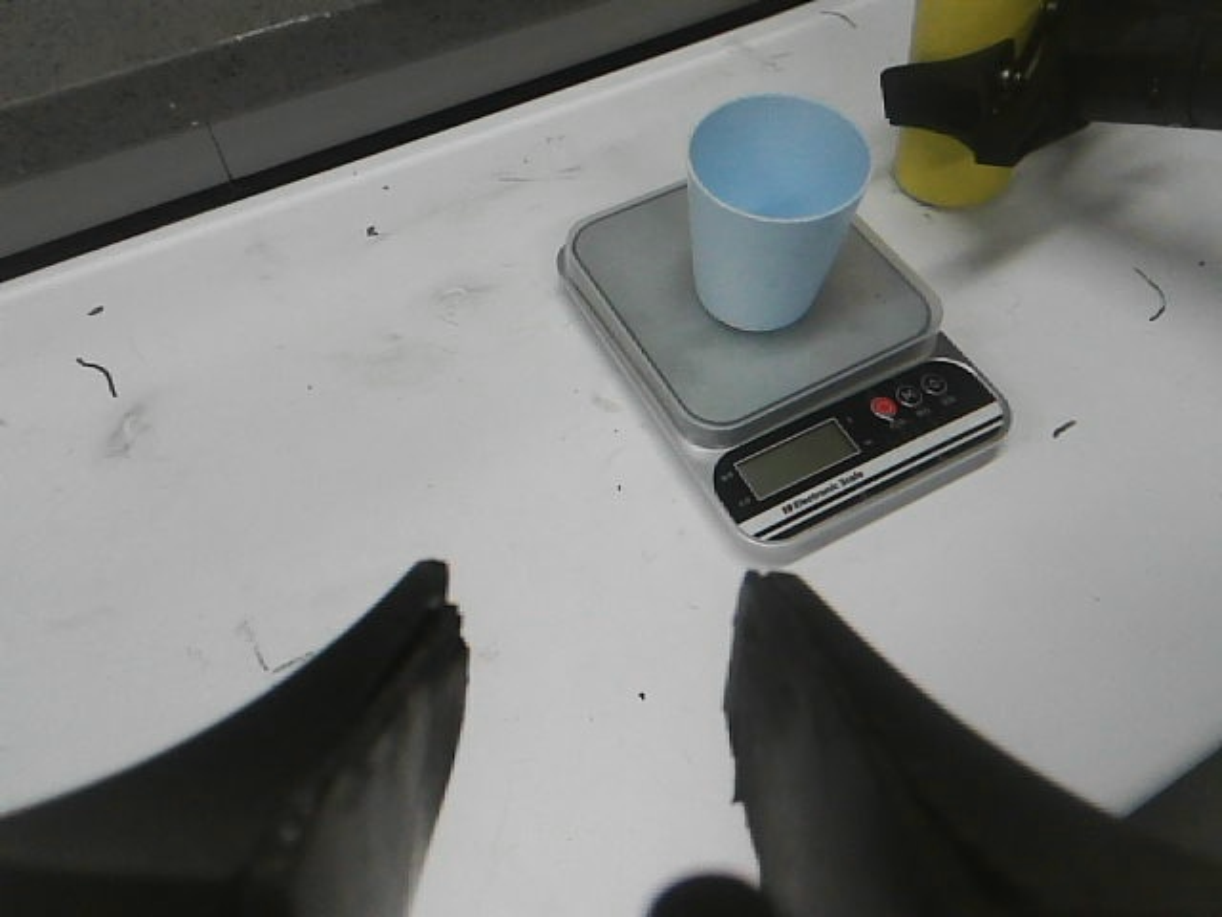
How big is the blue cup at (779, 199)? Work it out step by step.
Actual size ≈ 10.0 cm
Endpoints: (779, 94), (779, 327)
Size in the image = 327 − 94 = 233 px
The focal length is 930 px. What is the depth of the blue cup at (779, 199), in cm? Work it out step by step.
Distance = focal length × actual size ÷ size in the image = 930 × 10.0 ÷ 233 = 39.9 cm
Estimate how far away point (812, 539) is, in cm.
40.9
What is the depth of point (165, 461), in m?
0.442
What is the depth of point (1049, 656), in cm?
38.5
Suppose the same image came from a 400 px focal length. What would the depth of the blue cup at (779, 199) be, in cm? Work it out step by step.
Distance = focal length × actual size ÷ size in the image = 400 × 10.0 ÷ 233 = 17.2 cm
